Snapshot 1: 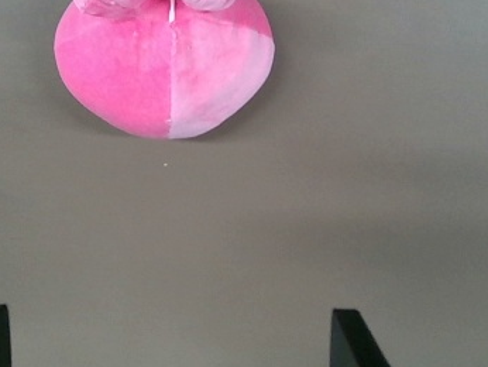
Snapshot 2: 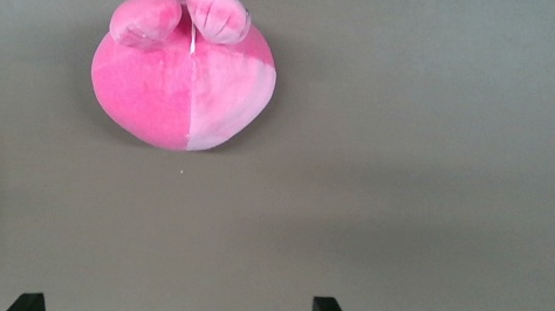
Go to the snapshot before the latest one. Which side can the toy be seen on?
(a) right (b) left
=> b
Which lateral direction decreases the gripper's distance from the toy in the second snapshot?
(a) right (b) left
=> b
